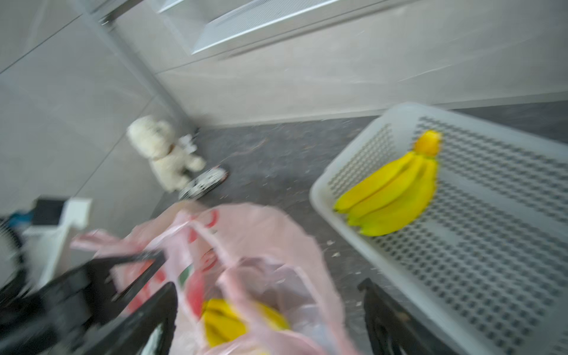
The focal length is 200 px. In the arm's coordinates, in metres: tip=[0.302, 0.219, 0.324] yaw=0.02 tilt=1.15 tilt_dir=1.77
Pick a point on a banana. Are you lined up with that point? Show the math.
Banana: at (389, 218)
Spot straight below the gripper: (343, 327)
Offset right in the picture ≈ 0.098 m
Offset up in the picture ≈ 0.117 m
Picture right, in the arm's axes = (cos(yaw), sin(yaw)) = (cos(0.02), sin(0.02)) = (1.000, 0.020)
Picture up, in the arm's axes = (-sin(yaw), cos(yaw)) = (-0.020, 1.000)
Move = offset right * picture right + offset up * picture up = 0.098 * (1.000, 0.020) + 0.117 * (-0.020, 1.000) = (0.096, 0.119) m
Goal = tip + move = (0.302, 0.219) + (0.096, 0.119) = (0.398, 0.338) m
Distance to move = sqrt(0.096^2 + 0.119^2) = 0.153 m
Lined up (within 0.02 m)? 0.153 >= 0.02, so no
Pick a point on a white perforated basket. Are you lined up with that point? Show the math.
White perforated basket: at (476, 261)
Spot straight below the gripper: (343, 327)
Offset right in the picture ≈ 0.212 m
Offset up in the picture ≈ 0.075 m
Picture right, in the arm's axes = (cos(yaw), sin(yaw)) = (cos(0.02), sin(0.02)) = (1.000, 0.020)
Picture up, in the arm's axes = (-sin(yaw), cos(yaw)) = (-0.020, 1.000)
Move = offset right * picture right + offset up * picture up = 0.212 * (1.000, 0.020) + 0.075 * (-0.020, 1.000) = (0.210, 0.079) m
Goal = tip + move = (0.302, 0.219) + (0.210, 0.079) = (0.512, 0.298) m
Distance to move = sqrt(0.210^2 + 0.079^2) = 0.224 m
Lined up (within 0.02 m)? 0.224 >= 0.02, so no
